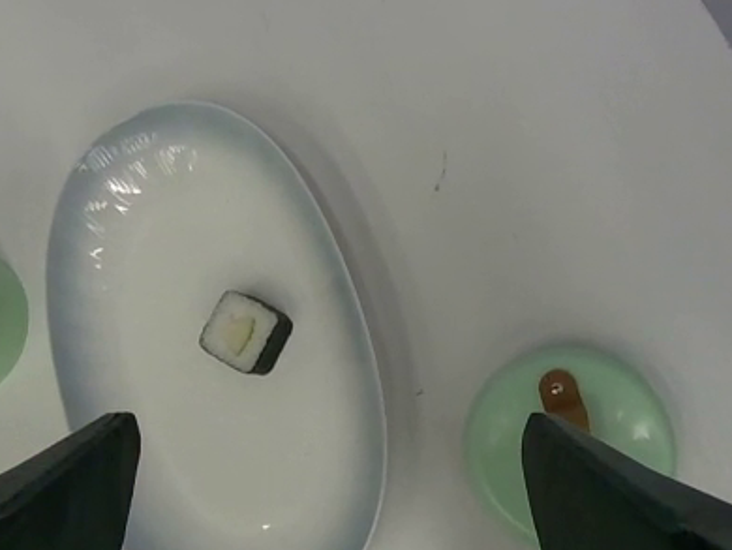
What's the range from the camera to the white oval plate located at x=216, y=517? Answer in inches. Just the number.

16.7

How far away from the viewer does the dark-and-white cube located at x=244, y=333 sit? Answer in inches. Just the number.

16.6

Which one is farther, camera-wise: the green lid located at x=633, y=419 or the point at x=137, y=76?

point at x=137, y=76

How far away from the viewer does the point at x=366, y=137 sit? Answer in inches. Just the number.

18.1

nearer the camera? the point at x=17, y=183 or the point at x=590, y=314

point at x=590, y=314

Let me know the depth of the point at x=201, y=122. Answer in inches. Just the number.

17.9

